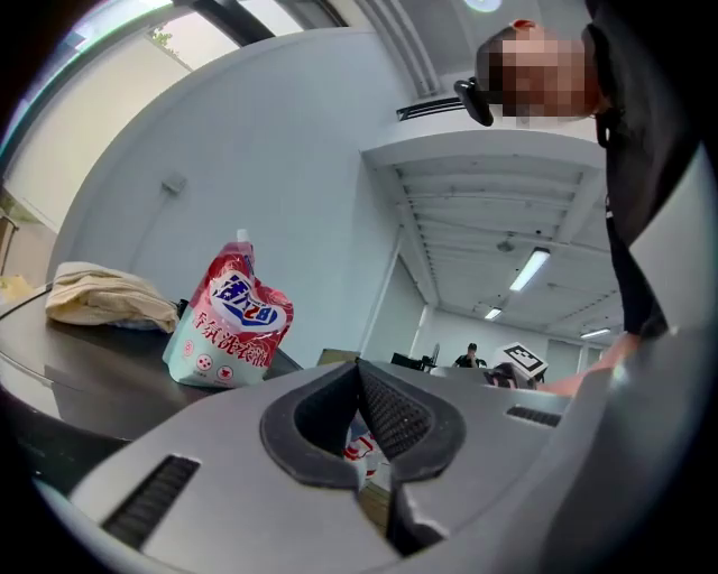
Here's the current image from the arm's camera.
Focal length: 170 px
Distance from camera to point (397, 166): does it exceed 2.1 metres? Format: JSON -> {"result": false}
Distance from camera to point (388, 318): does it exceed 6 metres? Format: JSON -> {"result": false}
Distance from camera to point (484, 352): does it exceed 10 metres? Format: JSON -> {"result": false}
